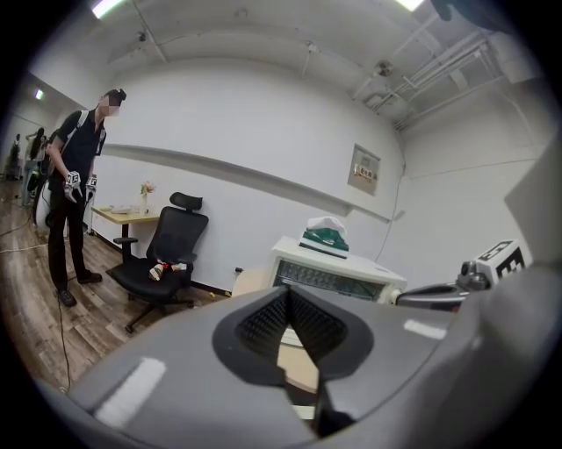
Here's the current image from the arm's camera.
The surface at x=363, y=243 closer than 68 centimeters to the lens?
No.

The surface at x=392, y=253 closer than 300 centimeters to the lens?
Yes.

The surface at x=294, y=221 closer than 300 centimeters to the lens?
Yes.

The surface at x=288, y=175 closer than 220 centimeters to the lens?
Yes.

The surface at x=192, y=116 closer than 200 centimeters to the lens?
Yes.

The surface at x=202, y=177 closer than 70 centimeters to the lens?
No.

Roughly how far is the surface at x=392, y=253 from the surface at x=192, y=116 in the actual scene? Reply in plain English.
Somewhere around 282 centimeters.

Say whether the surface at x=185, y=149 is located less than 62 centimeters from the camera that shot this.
No.

